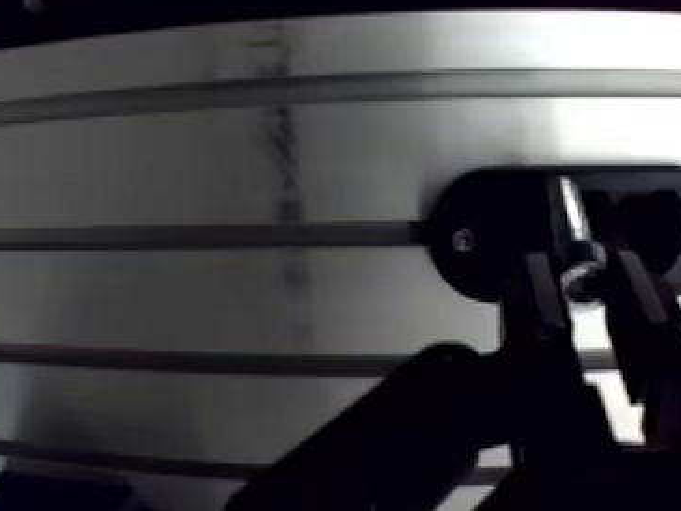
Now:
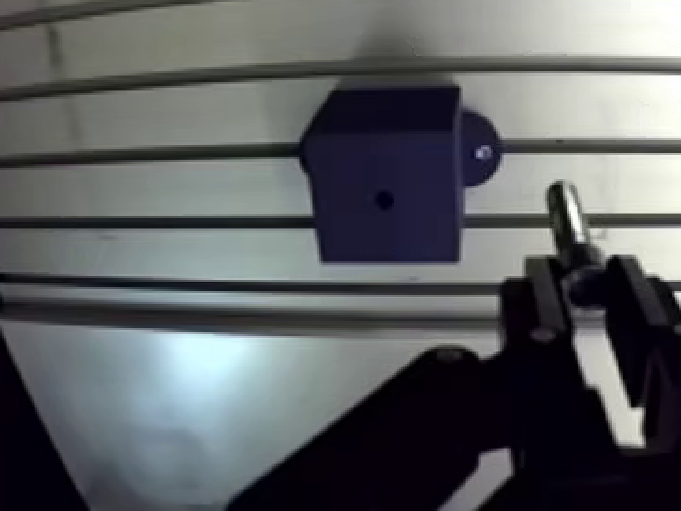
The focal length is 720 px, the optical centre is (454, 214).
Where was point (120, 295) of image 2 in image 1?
out of view
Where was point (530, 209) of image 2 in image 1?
out of view
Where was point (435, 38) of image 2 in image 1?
[92, 430]
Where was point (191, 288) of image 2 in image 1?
out of view
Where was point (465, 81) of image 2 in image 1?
[137, 482]
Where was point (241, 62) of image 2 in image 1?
out of view
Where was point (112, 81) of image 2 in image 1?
out of view
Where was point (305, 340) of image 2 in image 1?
out of view
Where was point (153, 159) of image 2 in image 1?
out of view
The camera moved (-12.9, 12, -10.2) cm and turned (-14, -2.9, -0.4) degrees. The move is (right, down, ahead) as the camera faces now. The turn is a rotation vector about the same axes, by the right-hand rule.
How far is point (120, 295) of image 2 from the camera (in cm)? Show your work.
Match in image 1: out of view, so can't triangulate
Depth by eye: about 48.6 cm
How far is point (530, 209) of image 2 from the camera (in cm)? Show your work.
Match in image 1: out of view, so can't triangulate
Depth by eye: about 43.6 cm
